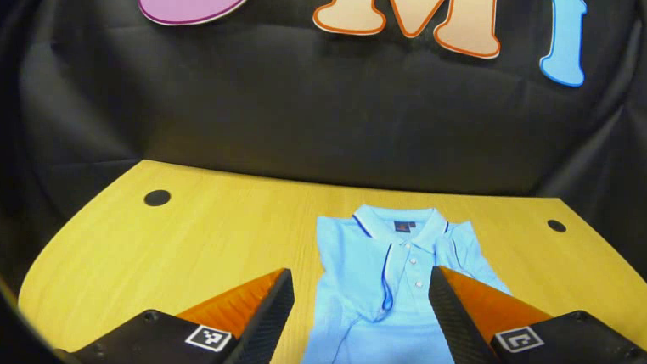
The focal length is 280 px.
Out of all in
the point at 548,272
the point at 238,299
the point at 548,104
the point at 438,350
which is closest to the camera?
the point at 238,299

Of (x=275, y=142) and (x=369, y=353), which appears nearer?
(x=369, y=353)

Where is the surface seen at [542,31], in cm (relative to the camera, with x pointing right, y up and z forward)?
(40.4, 32.3, 31.1)

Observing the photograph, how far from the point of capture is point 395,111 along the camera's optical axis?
44.2 cm

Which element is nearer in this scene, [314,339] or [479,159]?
[314,339]

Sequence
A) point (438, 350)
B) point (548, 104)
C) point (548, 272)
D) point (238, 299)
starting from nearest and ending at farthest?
point (238, 299) → point (438, 350) → point (548, 272) → point (548, 104)

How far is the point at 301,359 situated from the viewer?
22.6 cm

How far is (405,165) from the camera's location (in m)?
0.512

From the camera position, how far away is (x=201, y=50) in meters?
0.373

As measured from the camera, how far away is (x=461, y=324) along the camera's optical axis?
3.42 inches

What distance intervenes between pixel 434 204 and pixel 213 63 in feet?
1.643

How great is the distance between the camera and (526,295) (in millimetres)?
280

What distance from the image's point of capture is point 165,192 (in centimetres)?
45.8

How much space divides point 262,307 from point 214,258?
27.4cm

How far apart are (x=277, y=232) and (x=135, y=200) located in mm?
290

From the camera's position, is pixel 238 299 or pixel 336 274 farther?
pixel 336 274

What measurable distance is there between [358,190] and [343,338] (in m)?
0.333

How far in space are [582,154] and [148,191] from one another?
3.318 feet

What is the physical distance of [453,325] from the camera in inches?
3.74

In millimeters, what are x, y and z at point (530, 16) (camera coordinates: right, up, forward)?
(372, 349, 301)

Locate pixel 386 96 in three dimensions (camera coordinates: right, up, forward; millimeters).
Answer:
(104, 163, 425)

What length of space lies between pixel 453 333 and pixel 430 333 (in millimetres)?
205

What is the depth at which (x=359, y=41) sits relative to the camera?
366mm
